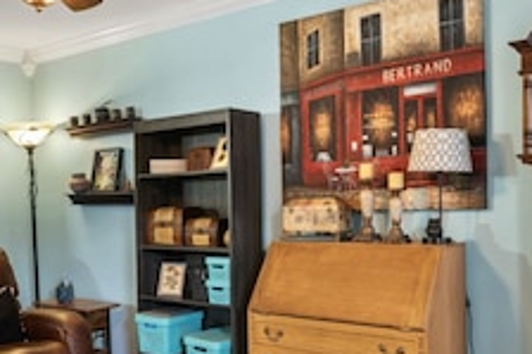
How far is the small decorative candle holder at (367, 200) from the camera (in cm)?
316.2
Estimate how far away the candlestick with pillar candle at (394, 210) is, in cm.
300.4
